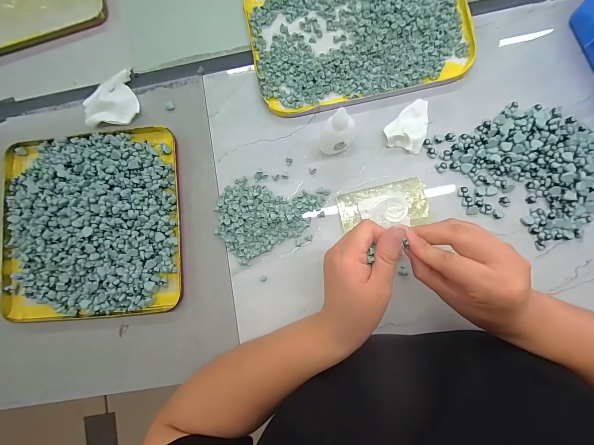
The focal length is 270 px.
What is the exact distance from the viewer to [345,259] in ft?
0.723

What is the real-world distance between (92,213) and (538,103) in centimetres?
55.8

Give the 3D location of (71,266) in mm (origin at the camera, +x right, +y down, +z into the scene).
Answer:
(-284, 55, 339)

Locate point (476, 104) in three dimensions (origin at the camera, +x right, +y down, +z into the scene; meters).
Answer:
(0.228, -0.149, 0.342)

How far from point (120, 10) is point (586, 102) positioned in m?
0.635

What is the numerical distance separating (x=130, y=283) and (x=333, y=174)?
0.287 m

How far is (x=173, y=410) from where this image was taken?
274 mm

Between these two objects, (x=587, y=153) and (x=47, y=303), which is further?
(x=47, y=303)

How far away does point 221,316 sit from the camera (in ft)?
1.113

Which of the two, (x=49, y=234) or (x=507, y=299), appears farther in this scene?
(x=49, y=234)

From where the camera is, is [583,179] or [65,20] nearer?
[583,179]

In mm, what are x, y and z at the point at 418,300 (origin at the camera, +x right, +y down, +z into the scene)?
(146, 94, 325)

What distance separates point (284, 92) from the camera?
13.93 inches

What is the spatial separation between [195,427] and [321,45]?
46.2 cm

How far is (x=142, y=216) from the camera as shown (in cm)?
33.4

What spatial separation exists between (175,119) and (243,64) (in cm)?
12.1

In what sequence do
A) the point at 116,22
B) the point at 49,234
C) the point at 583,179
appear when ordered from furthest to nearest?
1. the point at 116,22
2. the point at 49,234
3. the point at 583,179

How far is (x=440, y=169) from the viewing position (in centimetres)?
33.3

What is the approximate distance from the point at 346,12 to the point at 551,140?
29.8cm

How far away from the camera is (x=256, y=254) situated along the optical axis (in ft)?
1.115

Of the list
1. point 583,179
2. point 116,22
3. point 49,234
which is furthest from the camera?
point 116,22

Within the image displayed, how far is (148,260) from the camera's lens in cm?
33.6

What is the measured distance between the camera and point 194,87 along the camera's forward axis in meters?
0.372
